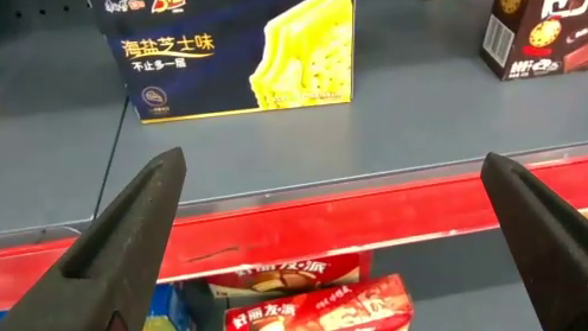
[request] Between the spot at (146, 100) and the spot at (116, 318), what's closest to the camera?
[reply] Looks like the spot at (116, 318).
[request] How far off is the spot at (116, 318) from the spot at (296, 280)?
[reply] Roughly 53.9 centimetres.
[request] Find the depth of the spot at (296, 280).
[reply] Its depth is about 59.4 centimetres.
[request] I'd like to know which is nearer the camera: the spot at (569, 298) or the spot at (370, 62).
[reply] Should be the spot at (569, 298).
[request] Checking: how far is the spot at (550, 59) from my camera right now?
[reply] I'd say 28.7 centimetres.
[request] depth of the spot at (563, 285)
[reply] The spot at (563, 285) sits about 8.1 centimetres away.
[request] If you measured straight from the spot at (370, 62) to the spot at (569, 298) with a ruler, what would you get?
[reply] I get 27.7 centimetres.
